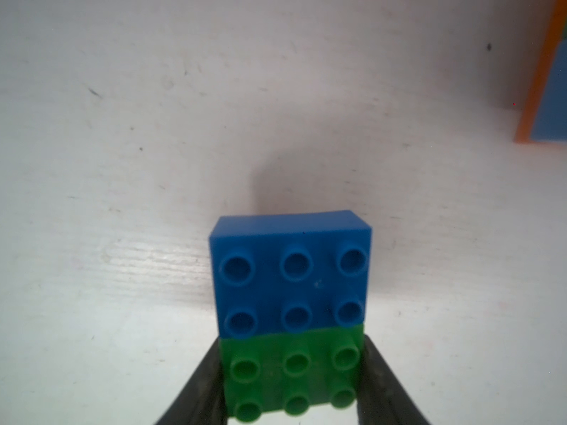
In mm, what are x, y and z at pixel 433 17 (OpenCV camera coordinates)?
(51, -62, 79)

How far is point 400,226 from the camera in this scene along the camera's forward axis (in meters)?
0.10

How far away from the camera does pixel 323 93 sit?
0.268 feet

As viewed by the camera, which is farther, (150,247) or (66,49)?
(150,247)

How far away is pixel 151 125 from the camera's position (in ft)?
0.26

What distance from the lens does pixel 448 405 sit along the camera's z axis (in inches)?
5.59

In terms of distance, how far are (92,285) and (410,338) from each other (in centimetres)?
14.5

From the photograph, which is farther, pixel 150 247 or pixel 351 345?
pixel 150 247

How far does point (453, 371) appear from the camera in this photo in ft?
0.44

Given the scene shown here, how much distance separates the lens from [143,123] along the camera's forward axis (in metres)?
0.08

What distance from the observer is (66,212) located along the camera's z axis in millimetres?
82

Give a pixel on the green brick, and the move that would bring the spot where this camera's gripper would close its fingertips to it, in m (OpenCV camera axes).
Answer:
(292, 362), offset (-0.001, -0.009, -0.025)

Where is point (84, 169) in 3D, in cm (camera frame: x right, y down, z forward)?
(-6.4, -1.3, 7.9)

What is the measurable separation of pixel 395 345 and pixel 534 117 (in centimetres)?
11.0

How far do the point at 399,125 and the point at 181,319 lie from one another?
11.3cm

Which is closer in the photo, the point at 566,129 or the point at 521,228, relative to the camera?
the point at 566,129

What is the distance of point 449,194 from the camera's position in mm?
99
